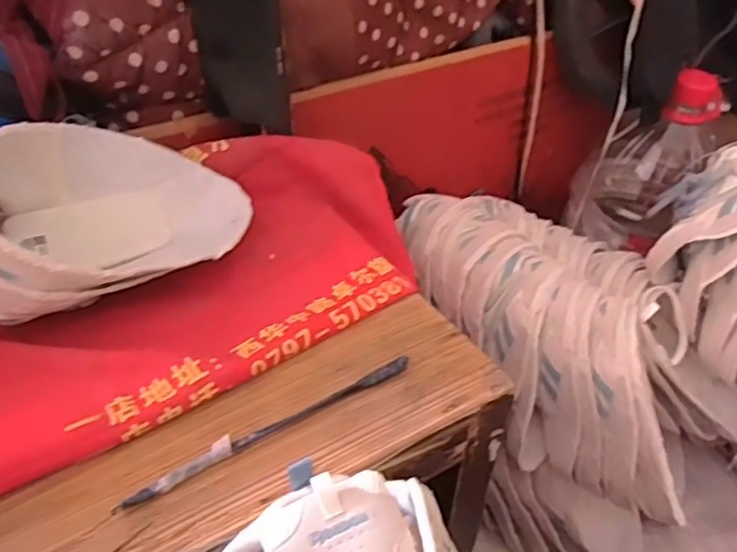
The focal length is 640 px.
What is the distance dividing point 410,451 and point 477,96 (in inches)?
23.29

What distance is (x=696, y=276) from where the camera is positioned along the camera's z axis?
0.780 meters

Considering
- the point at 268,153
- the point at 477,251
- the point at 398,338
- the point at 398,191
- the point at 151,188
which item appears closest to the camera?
the point at 398,338

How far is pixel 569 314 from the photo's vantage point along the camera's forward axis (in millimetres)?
699

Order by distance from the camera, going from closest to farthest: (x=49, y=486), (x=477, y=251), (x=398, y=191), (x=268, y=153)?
(x=49, y=486), (x=268, y=153), (x=477, y=251), (x=398, y=191)

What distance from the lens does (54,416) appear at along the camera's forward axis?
1.465 feet

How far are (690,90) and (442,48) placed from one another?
0.416 metres

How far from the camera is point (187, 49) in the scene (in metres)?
0.589

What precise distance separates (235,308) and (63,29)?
258mm

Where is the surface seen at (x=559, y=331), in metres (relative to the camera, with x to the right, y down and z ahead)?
(0.208, 0.062, 0.693)

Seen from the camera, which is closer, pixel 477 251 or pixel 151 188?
pixel 151 188

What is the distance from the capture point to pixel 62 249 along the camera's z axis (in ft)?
1.804

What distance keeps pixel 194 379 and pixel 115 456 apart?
0.075m

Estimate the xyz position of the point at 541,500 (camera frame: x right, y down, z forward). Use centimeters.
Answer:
(21.0, 27.5, 76.8)

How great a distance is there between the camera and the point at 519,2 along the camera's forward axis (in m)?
0.893

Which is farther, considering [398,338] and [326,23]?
[326,23]

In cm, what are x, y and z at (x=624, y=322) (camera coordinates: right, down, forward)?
(27.3, 5.0, 68.0)

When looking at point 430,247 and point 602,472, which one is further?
point 430,247

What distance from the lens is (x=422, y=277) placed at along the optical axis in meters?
0.772

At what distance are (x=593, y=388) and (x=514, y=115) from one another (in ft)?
1.448

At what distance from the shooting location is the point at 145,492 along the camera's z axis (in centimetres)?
41.7

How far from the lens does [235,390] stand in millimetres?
482

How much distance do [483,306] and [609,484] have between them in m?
0.233
